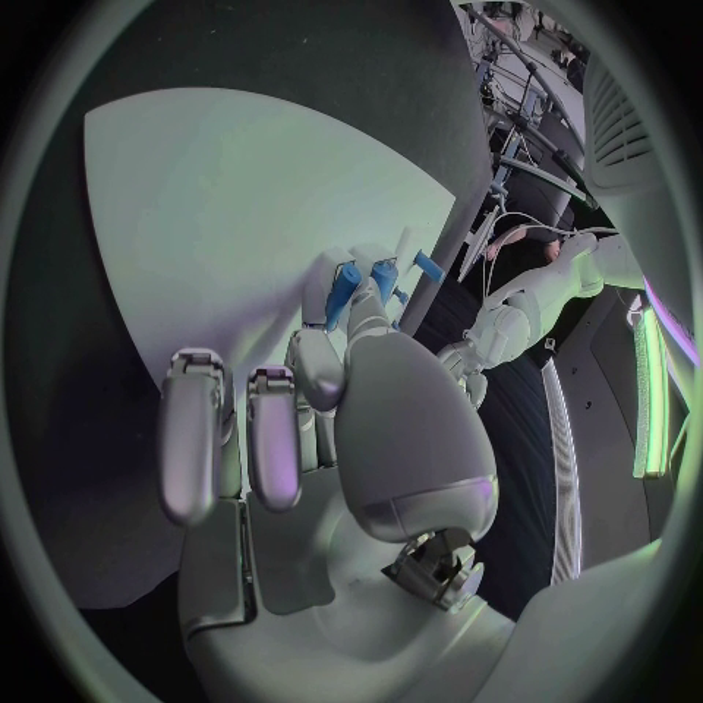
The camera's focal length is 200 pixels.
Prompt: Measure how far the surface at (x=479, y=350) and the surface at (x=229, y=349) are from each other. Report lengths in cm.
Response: 37

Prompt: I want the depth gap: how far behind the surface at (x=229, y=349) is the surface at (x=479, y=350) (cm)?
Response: 21

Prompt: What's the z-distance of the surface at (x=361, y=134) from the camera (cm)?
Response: 9

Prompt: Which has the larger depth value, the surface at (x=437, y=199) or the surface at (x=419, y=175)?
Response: surface at (x=437, y=199)

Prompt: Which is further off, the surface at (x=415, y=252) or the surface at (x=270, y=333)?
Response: surface at (x=415, y=252)

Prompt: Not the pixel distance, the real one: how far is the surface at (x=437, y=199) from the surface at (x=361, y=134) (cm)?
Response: 18

